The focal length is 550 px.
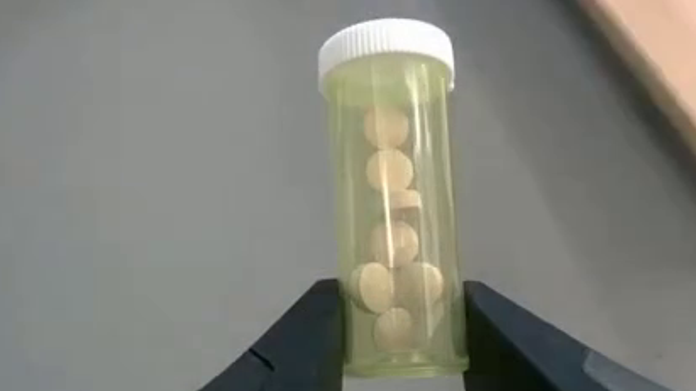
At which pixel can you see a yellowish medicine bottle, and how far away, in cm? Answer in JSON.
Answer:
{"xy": [393, 193], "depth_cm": 9.6}

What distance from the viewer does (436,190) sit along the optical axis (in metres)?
0.098

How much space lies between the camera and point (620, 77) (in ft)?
0.974

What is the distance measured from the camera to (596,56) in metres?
0.307

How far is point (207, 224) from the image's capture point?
0.972 ft

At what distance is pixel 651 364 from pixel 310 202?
0.573 ft

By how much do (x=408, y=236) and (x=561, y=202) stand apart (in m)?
0.197

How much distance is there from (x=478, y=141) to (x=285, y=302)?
5.13 inches

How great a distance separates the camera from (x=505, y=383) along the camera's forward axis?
7.8 cm

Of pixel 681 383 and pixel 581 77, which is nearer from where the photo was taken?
pixel 681 383

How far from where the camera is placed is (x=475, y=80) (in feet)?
1.027

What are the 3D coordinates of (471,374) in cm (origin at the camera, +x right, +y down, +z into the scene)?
(2.1, 3.1, 9.4)

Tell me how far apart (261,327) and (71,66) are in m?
0.238

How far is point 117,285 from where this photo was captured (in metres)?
0.287

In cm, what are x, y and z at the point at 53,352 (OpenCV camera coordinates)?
(-14.7, 7.9, 27.4)

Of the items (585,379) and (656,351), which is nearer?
(585,379)

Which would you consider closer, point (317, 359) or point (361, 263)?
point (317, 359)

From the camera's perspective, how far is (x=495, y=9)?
1.109 ft
